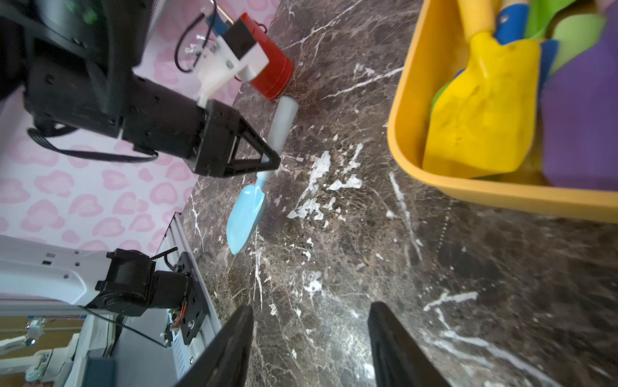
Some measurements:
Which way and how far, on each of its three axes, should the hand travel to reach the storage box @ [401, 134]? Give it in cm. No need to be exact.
7 centimetres right; 5 centimetres up; 10 centimetres forward
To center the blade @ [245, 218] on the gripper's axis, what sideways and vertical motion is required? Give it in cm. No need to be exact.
9 centimetres left; 8 centimetres down
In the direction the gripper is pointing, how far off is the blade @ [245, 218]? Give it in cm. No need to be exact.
20 centimetres
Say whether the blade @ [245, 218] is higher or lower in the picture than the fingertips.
higher
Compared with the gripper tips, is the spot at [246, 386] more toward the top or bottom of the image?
bottom
